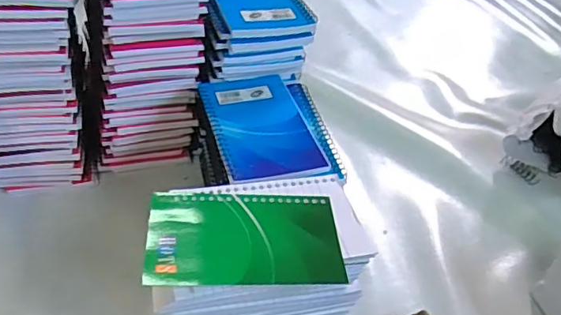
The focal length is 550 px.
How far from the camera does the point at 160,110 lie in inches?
21.05

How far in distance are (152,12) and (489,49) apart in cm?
63.9

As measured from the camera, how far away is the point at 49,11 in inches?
16.62

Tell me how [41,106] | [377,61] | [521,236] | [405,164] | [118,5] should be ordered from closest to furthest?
[118,5] → [41,106] → [521,236] → [405,164] → [377,61]

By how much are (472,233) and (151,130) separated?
33.6 cm

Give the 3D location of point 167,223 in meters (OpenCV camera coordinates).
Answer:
(-0.078, 0.045, 0.377)

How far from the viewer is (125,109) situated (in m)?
0.517

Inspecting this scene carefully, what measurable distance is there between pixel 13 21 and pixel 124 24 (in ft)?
0.283

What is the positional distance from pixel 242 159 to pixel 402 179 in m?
0.238

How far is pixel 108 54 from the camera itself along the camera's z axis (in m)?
0.468

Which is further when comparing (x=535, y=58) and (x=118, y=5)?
(x=535, y=58)

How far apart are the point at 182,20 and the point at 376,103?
31.5 cm

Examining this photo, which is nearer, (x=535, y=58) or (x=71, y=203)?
(x=71, y=203)

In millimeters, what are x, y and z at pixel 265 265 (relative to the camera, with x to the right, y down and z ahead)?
(-10, 70, 360)

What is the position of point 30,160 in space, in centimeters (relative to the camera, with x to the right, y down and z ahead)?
(-24.0, 0.3, 51.7)

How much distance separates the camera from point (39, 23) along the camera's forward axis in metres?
0.426

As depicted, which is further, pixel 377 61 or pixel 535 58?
pixel 535 58

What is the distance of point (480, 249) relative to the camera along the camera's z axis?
545 mm

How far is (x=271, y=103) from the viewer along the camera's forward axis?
1.637 feet

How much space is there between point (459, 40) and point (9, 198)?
72.8 centimetres

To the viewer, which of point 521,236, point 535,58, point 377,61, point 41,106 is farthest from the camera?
point 535,58

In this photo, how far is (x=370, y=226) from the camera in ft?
1.777

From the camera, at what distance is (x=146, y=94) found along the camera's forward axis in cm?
51.5
